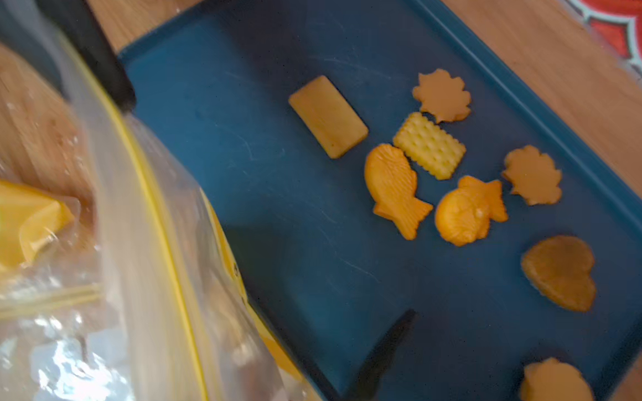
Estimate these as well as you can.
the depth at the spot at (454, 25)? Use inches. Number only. 13.3
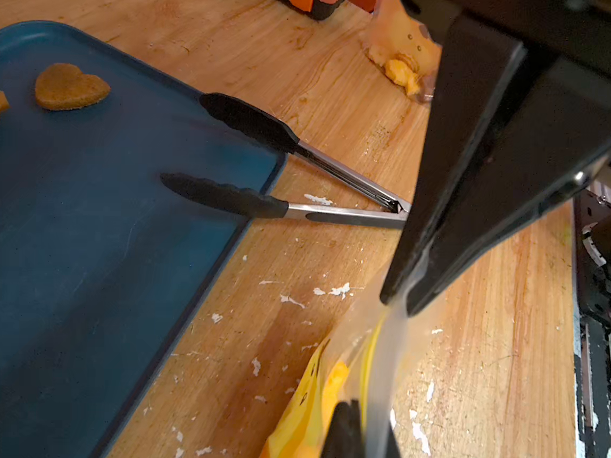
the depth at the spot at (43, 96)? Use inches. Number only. 13.2
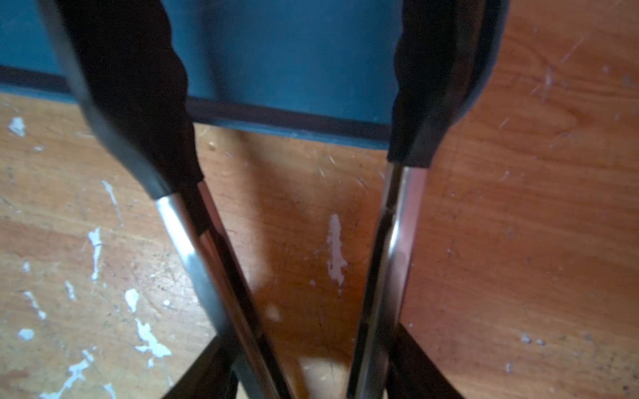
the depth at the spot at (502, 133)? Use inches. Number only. 3.6
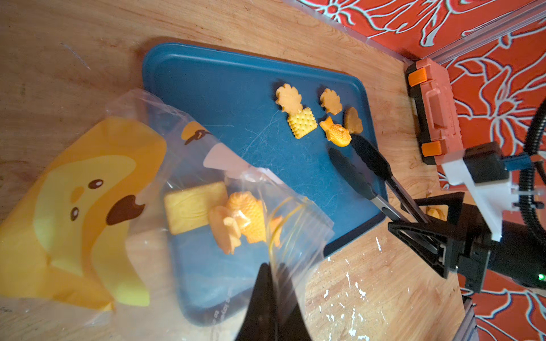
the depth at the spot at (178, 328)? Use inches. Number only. 6.8
